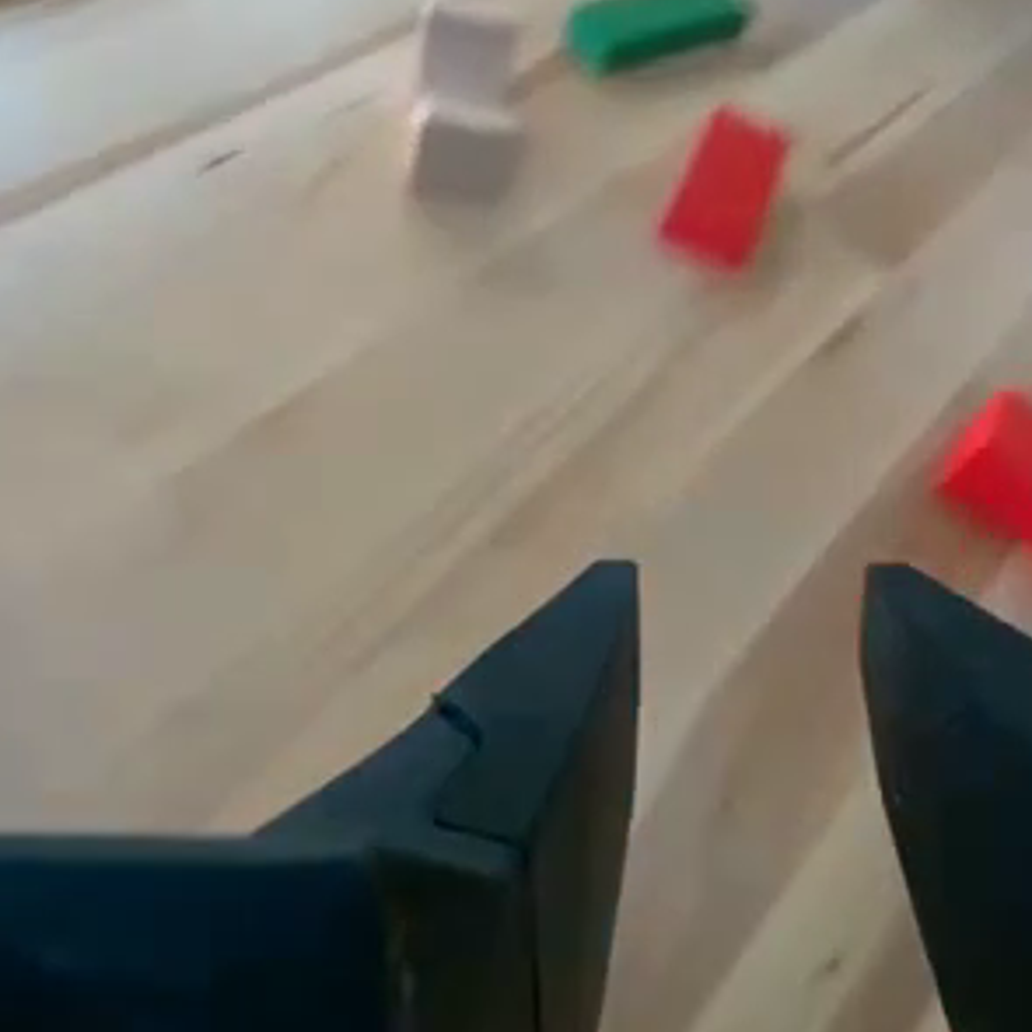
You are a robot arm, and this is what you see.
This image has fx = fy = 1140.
**Suppose the robot picks up the green bar block near (631,29), then the small plain tan wooden block near (467,148). Which way does its hand move between the picks, left or right?**
left

**If I want to set a napkin beside the green bar block near (631,29) on the side facing the small plain tan wooden block near (467,148), which side of the green bar block near (631,29) is that in the image, right or left?**
left

